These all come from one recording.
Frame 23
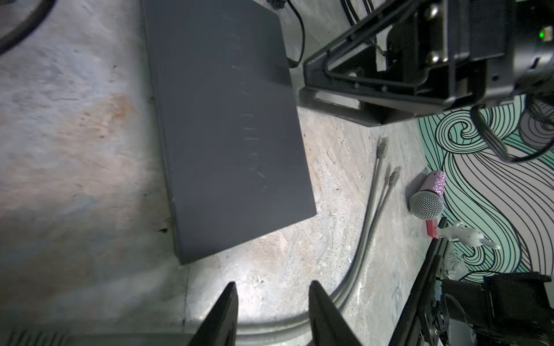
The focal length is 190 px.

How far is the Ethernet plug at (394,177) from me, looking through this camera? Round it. Close to 32 centimeters.
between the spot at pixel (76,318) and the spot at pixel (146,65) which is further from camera It would be the spot at pixel (146,65).
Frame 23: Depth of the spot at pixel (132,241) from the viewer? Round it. 10 centimeters, roughly.
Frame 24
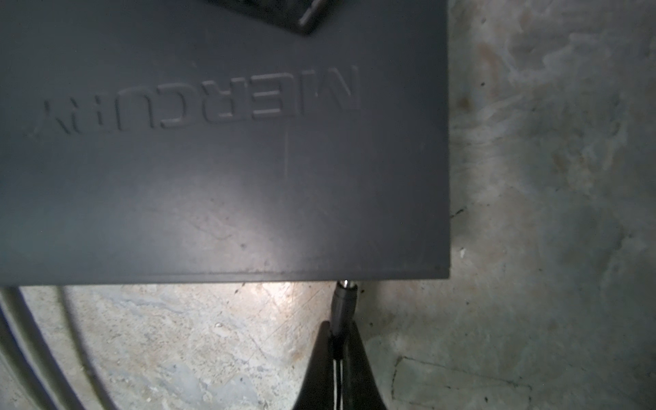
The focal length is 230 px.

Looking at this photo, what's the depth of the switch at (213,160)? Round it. Approximately 7 centimeters.
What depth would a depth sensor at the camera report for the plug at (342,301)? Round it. Its depth is about 8 centimeters.
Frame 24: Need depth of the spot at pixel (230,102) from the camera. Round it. Looks like 7 centimeters.
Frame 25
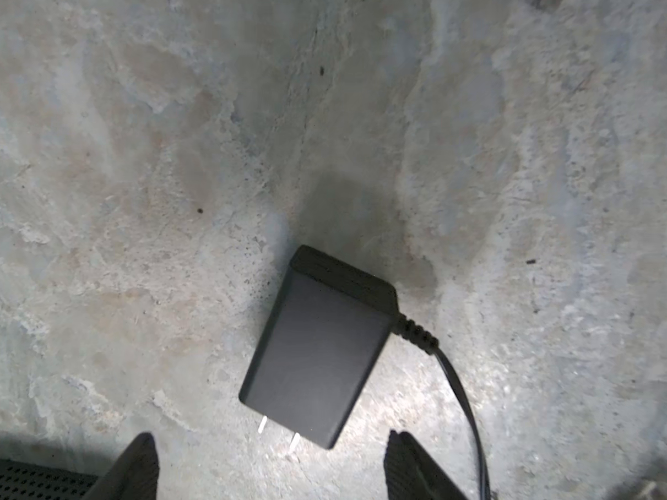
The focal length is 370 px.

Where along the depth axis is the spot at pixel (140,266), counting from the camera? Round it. 14 centimeters, roughly.
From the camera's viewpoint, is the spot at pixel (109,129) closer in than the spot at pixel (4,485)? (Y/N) Y
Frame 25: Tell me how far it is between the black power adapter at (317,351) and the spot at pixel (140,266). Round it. roughly 8 centimeters
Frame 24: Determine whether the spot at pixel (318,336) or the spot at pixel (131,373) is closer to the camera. Looks like the spot at pixel (318,336).
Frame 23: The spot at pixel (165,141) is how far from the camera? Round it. Looks like 9 centimeters.
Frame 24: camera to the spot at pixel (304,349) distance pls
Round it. It's 10 centimeters away.
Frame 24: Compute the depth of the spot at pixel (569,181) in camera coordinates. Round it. It's 8 centimeters away.
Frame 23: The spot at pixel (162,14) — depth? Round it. Approximately 10 centimeters.
